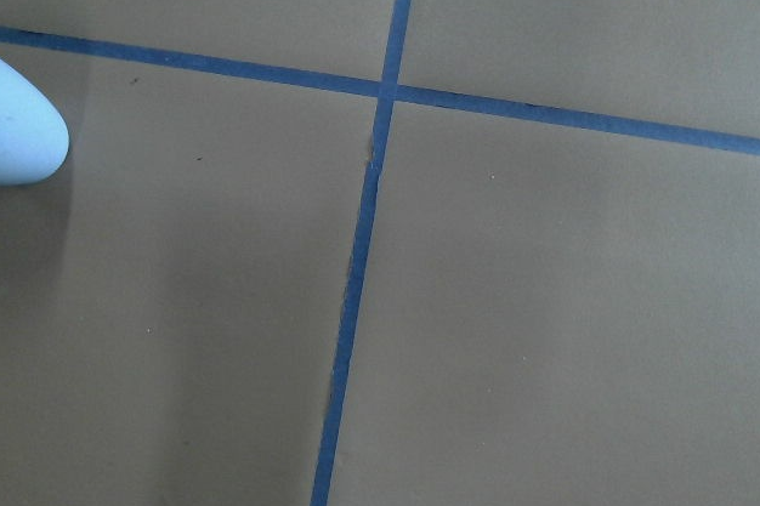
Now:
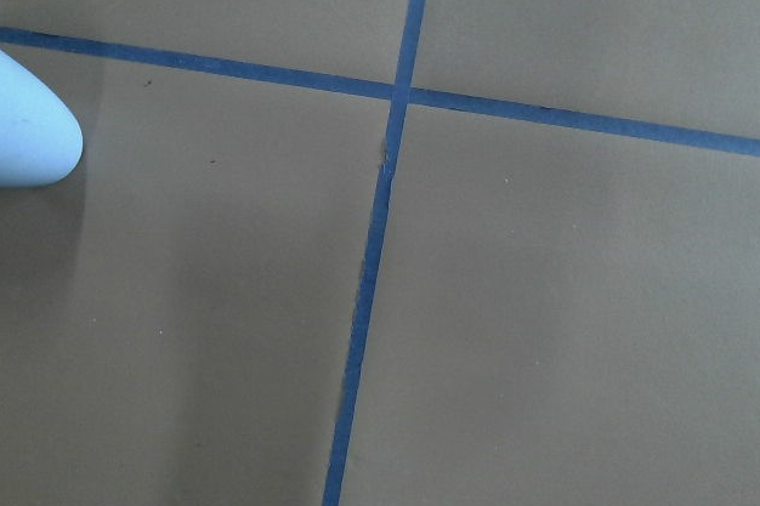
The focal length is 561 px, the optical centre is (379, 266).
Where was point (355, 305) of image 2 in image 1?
[343, 302]
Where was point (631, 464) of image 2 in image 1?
[618, 458]
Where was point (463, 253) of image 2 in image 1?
[450, 249]
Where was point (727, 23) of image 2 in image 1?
[711, 21]
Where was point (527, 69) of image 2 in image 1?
[513, 67]
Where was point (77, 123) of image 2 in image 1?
[63, 121]
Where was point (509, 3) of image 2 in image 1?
[495, 0]
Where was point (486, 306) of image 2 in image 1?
[473, 302]
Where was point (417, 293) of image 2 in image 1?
[404, 289]
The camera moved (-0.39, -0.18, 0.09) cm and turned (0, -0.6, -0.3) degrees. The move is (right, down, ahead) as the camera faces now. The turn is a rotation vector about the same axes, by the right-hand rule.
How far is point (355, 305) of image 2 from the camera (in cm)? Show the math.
In image 1: (343, 302)
Lens distortion: small
With the camera's turn undone = (343, 302) rotated by (0, 0.6, 0.3) degrees = (349, 302)
Shift in x = 349 - 355 = -6 px, too small to triangulate
Depth by eye: about 35.0 cm
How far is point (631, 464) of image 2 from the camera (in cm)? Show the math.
In image 1: (618, 458)
Lens distortion: small
With the camera's turn undone = (618, 458) rotated by (0, 0.6, 0.3) degrees = (624, 460)
Shift in x = 624 - 631 = -7 px, too small to triangulate
Depth by eye: about 34.1 cm
